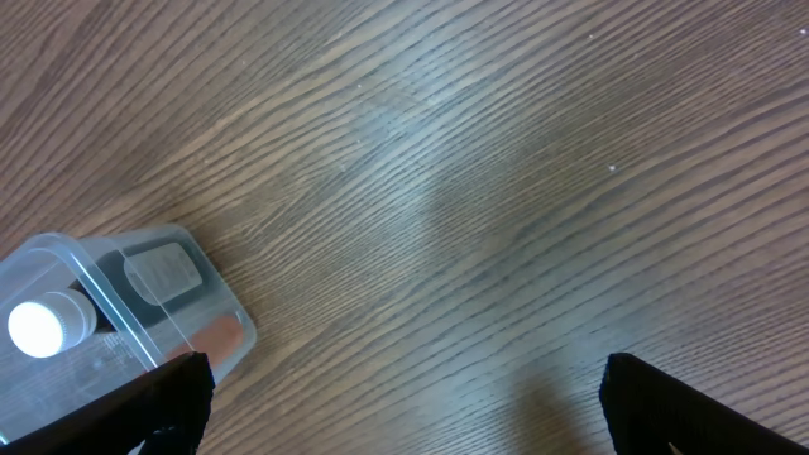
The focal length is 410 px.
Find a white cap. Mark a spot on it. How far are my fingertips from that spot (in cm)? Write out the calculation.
Where the fingertips would meet: at (399, 376), depth ≈ 9.5 cm
White cap: at (52, 321), depth ≈ 19.9 cm
Ahead = object depth - fingertip depth = 19.9 - 9.5 = 10.4 cm
Right of the fingertips ≈ -17.0 cm
Down from the fingertips ≈ 1.2 cm
Distance = sqrt(ahead^2 + right^2 + down^2) = sqrt(10.4^2 + (-17.0)^2 + 1.2^2) = 20.0 cm
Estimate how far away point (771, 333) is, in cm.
25.2
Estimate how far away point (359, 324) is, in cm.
29.9
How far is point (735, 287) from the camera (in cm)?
25.1
